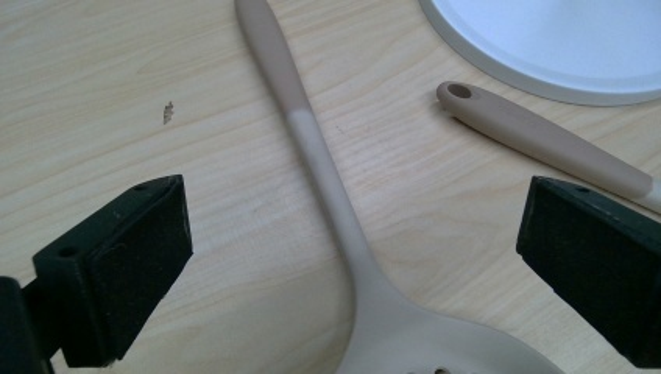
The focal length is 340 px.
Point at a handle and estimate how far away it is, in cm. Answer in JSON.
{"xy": [490, 112], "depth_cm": 18.6}
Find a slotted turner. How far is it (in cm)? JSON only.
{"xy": [409, 340], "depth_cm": 14.7}
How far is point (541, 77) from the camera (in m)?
0.201
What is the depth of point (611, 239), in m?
0.067
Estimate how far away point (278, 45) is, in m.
0.203
